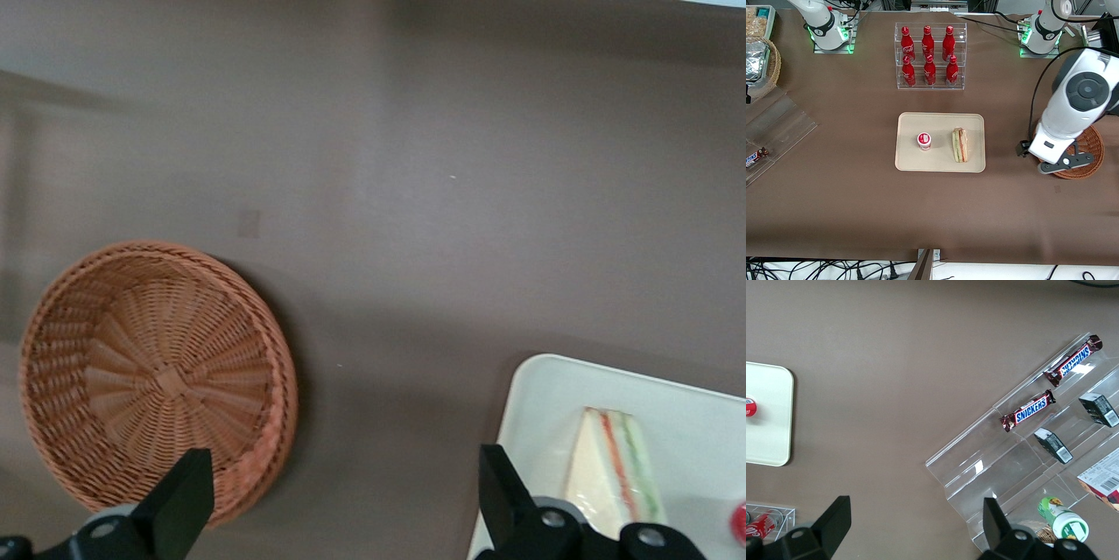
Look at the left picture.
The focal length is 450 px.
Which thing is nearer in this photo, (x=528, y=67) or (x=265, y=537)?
(x=528, y=67)

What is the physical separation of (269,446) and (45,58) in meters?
0.487

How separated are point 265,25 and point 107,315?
35.2 cm

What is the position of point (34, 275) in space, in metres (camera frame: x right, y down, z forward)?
(-0.393, -0.012, 0.516)

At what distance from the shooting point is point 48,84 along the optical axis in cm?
49.9

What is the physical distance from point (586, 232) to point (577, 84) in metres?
0.141

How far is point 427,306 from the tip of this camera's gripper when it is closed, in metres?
0.304

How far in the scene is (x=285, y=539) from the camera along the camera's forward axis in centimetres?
49.5

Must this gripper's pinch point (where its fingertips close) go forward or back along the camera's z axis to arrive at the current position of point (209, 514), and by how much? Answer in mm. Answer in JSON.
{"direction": "back", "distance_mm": 22}

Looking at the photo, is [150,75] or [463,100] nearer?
[463,100]

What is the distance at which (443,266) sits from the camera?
1.492ft

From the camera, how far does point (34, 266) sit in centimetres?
51.5

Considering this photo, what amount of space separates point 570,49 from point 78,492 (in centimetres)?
65.7

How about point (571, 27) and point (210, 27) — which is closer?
point (571, 27)

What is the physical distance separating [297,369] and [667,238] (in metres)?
0.387

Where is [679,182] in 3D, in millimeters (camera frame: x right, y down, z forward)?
(285, -98, 422)

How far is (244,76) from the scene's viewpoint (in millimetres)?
470

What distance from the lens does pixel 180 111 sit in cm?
48.1

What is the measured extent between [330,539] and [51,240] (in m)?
0.457

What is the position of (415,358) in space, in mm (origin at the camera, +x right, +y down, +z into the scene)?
(40, 72, 464)

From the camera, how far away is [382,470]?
18.73 inches

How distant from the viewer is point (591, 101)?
0.428m

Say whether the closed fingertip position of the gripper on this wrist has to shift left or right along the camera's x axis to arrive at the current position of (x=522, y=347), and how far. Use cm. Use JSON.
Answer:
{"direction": "right", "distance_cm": 15.8}

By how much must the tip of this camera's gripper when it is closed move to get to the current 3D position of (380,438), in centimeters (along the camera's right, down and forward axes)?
(1.6, 10.6, 31.0)

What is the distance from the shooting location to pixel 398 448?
0.472m
